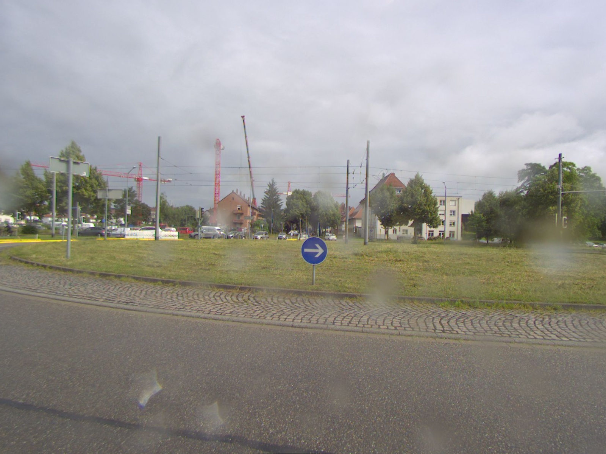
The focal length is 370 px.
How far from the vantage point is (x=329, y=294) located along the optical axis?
25.2 ft

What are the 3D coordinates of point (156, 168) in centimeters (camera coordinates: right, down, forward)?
(-1244, -473, 3132)

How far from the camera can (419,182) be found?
6746 cm

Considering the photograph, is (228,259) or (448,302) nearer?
(448,302)

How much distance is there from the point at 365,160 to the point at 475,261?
1943cm

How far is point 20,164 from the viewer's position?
63.2 meters

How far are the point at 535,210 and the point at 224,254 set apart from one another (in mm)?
54858

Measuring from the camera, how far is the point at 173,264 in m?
10.3

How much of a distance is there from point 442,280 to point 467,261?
17.5ft

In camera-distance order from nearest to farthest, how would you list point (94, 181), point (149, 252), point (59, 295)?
point (59, 295), point (149, 252), point (94, 181)

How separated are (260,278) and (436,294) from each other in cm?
358

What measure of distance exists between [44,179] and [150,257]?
58602 mm

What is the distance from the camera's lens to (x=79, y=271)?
361 inches

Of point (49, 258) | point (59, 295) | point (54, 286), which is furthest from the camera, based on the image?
point (49, 258)

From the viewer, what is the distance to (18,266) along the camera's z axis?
10096mm

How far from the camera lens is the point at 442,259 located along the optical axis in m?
13.7

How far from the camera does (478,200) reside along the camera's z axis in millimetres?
69221

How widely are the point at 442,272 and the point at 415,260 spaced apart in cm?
260

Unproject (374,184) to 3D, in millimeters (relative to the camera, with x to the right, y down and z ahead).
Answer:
(14806, -8470, 77968)

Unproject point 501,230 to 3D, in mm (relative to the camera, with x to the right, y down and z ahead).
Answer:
(38076, 692, 72938)

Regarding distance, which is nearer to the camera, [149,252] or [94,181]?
[149,252]

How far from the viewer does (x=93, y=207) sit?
61227 millimetres

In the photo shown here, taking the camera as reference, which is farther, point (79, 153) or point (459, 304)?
point (79, 153)
